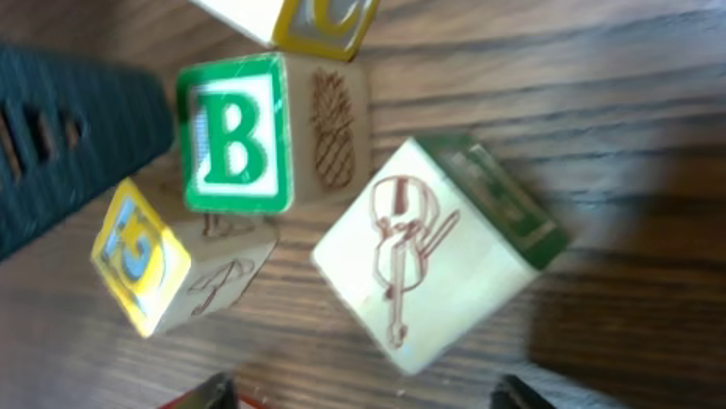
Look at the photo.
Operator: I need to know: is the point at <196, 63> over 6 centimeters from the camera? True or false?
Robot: True
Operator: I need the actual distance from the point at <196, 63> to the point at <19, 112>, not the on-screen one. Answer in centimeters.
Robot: approx 6.5 centimeters
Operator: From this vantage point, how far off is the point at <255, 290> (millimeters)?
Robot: 145 millimeters.
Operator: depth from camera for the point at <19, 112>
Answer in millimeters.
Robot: It's about 86 millimeters away.
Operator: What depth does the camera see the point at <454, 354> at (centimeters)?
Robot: Its depth is about 11.5 centimeters.
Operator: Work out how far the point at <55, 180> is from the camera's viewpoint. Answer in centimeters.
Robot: Approximately 8.8 centimeters.
